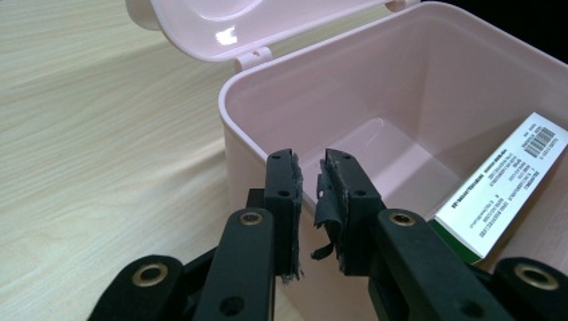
If I'm looking through this camera, how far away is the spot at (x=64, y=126) (centimetres)? Use a full sentence.
The spot at (x=64, y=126) has a depth from the camera of 26.3 centimeters.
The spot at (x=440, y=32): less than 30 centimeters from camera?
Yep
Does the spot at (x=107, y=62) or the spot at (x=481, y=194) sit farther from the camera? Use a full sentence.
Comparing how far the spot at (x=107, y=62) and the spot at (x=481, y=194) are from the camera, the farther is the spot at (x=107, y=62).
Tell me the distance from the viewpoint to the spot at (x=414, y=64). Give it in centimetres. Use a full sentence.
Seen from the camera, the spot at (x=414, y=64) lies at a depth of 25.7 centimeters.
is the spot at (x=327, y=190) further away than 20 centimeters from cam
Nope
Depth to the spot at (x=503, y=58), please. Give it in centimetres. Use a full sentence.
The depth of the spot at (x=503, y=58) is 21.2 centimeters.
Any idea how far the spot at (x=64, y=126) is from the spot at (x=414, y=64) (centimetres)? Use a full sentence.
From the spot at (x=64, y=126) to the spot at (x=414, y=64) it is 32.1 centimeters.
Could you work out the distance between the spot at (x=440, y=32) and the spot at (x=481, y=194) (centimetres)? Use a full sentence.
A straight line from the spot at (x=440, y=32) to the spot at (x=481, y=194) would be 14.5 centimeters long.
